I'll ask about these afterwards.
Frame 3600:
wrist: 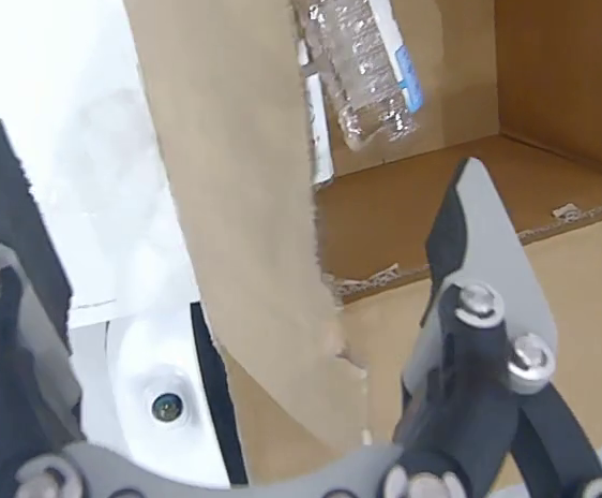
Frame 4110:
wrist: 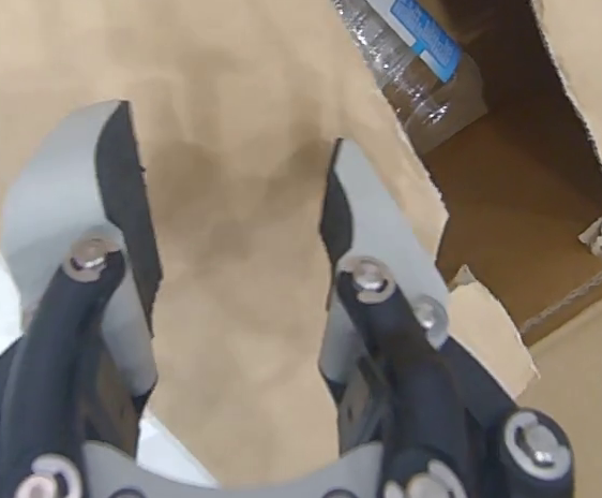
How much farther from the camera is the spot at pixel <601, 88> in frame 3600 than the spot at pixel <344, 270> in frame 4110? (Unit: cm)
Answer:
26 cm
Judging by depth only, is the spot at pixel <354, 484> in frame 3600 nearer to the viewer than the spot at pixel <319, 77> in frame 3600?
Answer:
yep
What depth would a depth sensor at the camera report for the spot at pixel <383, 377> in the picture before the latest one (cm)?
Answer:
30 cm
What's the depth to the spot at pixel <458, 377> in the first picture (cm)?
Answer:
9 cm
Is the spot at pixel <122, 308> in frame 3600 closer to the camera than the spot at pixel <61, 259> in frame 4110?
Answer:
nope
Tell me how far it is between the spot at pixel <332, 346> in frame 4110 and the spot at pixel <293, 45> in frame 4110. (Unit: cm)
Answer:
7 cm
